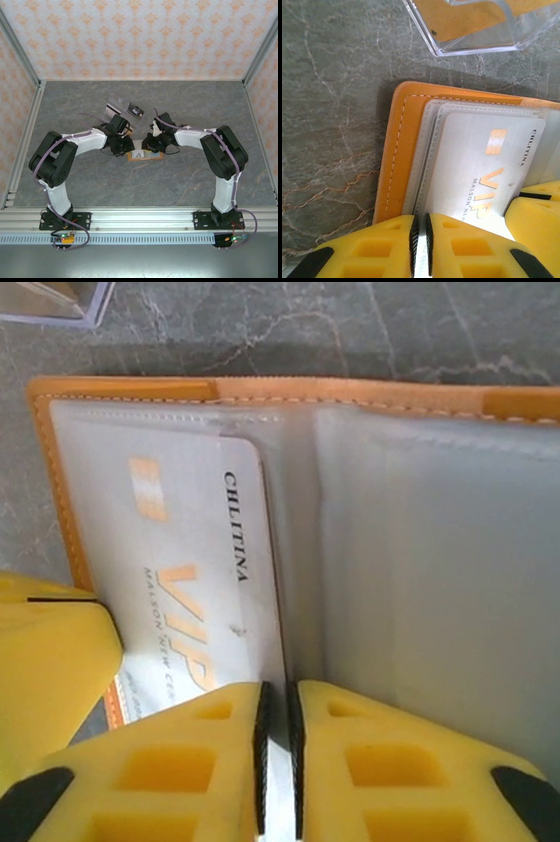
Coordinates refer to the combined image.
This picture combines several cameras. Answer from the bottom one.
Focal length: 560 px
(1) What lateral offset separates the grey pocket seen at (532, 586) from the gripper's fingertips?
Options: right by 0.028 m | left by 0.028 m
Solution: right by 0.028 m
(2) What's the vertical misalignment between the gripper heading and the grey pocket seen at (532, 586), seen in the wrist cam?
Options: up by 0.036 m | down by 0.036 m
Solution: up by 0.036 m
